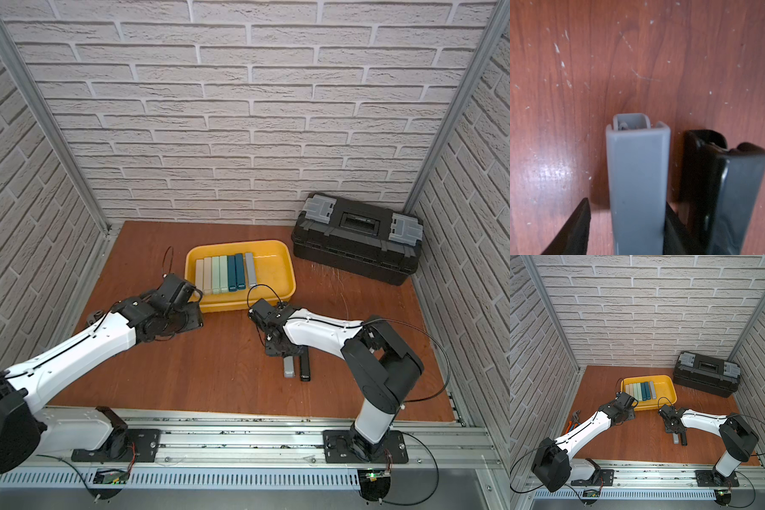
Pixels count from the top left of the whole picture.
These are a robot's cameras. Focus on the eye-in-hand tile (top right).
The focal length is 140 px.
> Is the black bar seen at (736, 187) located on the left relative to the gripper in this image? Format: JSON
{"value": false}
